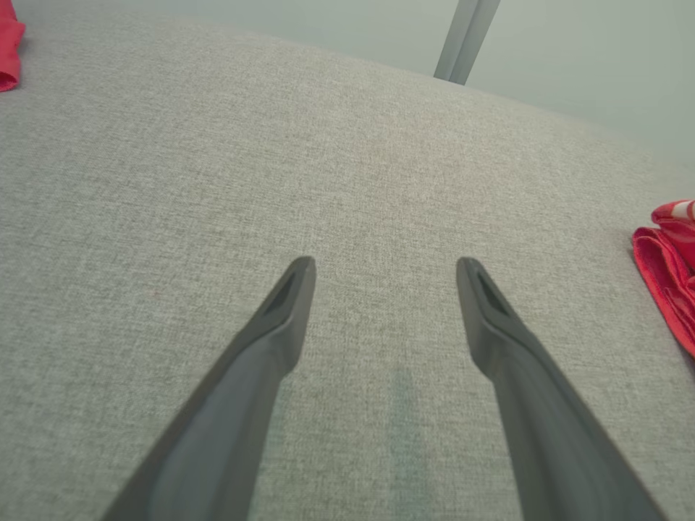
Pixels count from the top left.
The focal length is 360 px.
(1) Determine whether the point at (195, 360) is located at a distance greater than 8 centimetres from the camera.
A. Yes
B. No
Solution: A
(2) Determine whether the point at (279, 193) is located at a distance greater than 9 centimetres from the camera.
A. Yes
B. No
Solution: A
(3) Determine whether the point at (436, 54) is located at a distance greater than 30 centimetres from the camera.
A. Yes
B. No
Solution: A
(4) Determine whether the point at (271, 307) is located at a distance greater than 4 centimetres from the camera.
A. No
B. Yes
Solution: B
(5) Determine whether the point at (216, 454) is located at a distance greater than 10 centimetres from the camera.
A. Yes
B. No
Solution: B
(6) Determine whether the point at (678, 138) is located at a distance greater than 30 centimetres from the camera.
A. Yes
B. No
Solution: A
